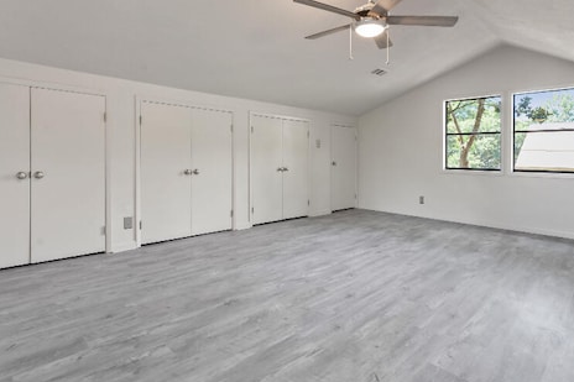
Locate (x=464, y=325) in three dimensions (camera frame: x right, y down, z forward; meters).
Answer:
(1.28, 0.95, 2.34)

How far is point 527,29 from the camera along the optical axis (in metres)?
3.45

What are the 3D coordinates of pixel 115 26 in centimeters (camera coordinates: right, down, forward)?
(-164, -160, 323)

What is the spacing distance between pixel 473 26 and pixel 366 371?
14.5 feet

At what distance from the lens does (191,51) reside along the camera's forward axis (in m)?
3.82

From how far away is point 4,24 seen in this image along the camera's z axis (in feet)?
10.0

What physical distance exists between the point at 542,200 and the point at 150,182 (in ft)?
19.0

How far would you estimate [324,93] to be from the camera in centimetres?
568

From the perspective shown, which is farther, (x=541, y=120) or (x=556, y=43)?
(x=541, y=120)

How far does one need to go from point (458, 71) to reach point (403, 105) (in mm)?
1186

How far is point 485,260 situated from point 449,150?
2793 millimetres

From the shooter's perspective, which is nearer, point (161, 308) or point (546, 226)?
point (161, 308)

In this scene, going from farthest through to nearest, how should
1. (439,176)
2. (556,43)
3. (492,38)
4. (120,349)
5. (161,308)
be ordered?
1. (439,176)
2. (492,38)
3. (556,43)
4. (161,308)
5. (120,349)

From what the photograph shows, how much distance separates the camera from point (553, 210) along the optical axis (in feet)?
15.6

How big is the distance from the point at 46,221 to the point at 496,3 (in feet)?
17.3

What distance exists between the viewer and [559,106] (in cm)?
460

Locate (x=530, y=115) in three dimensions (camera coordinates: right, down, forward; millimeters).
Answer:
(3911, -1214, 4887)

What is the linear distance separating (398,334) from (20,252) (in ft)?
12.8

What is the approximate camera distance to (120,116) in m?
4.30

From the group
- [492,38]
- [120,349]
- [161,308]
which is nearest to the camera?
[120,349]

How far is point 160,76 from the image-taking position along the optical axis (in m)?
4.29

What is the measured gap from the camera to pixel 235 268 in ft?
12.0

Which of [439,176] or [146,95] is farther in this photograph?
[439,176]
